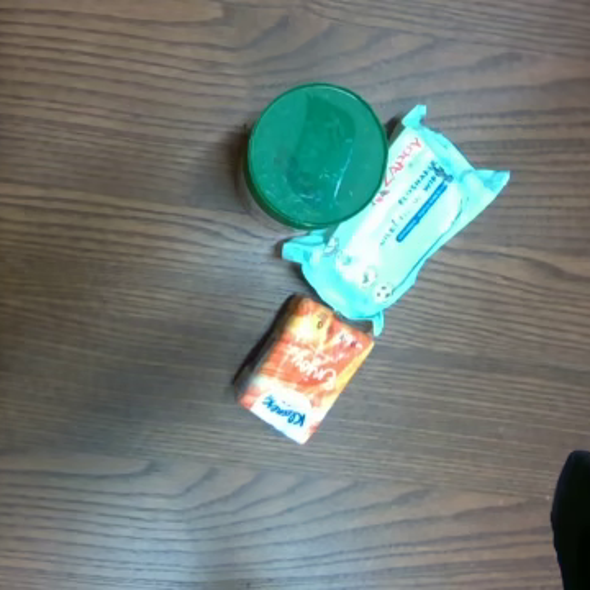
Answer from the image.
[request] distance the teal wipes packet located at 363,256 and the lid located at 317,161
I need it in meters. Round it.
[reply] 0.08
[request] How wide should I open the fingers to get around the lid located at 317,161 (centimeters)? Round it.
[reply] 6
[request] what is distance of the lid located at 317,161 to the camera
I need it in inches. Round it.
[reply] 9
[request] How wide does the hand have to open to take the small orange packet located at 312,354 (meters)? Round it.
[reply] 0.05
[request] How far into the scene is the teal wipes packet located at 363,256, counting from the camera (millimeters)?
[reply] 306
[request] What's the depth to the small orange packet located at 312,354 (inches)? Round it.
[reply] 12
